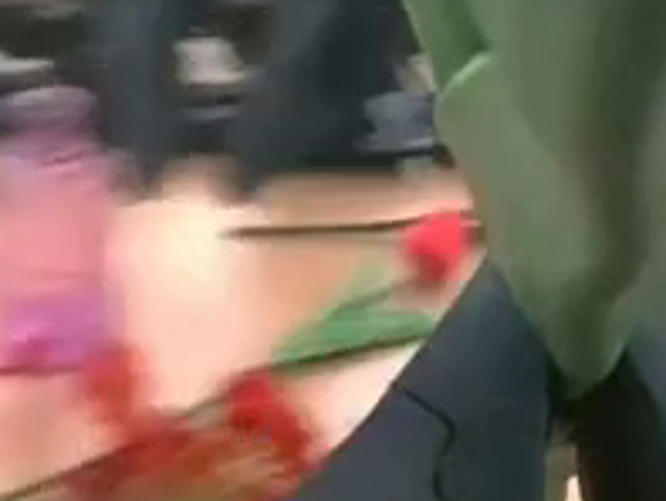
nearest pick (the surface at [620, 38], the surface at [89, 316]) - the surface at [620, 38]
deeper object, the surface at [82, 478] vs the surface at [393, 455] - the surface at [82, 478]
the surface at [234, 296] depth beyond the surface at [82, 299] - 3.1 inches
distance camera to the surface at [32, 336] - 20.2 inches
Euclidean distance the surface at [393, 455] to the surface at [620, 38] - 1.2 inches
